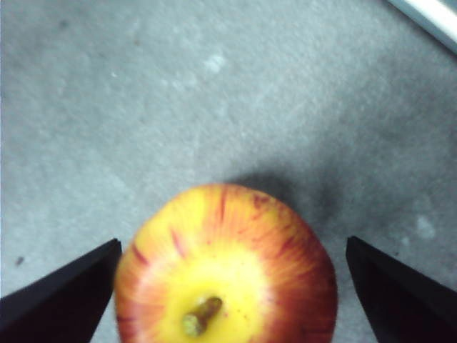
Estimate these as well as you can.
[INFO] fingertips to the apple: 1.5 inches
